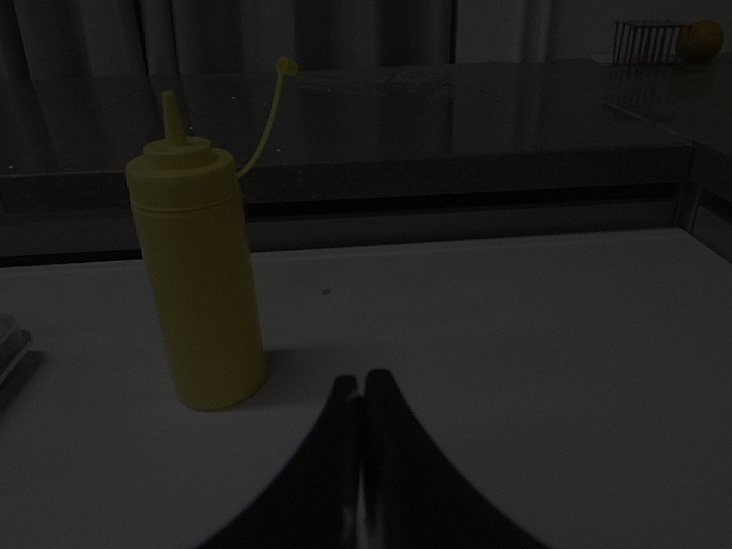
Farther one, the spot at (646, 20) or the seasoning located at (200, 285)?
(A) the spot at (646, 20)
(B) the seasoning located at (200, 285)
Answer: (A)
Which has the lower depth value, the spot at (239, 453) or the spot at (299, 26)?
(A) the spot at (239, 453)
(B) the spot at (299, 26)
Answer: (A)
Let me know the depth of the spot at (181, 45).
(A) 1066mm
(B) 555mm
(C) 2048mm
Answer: (A)
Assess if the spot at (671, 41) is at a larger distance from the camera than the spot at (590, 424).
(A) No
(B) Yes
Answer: (B)
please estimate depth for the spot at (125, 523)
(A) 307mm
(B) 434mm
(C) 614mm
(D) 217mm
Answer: (A)
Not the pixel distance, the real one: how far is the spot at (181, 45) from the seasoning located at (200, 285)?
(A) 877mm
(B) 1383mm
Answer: (A)
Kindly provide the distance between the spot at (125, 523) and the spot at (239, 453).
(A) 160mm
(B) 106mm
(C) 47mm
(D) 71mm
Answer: (D)
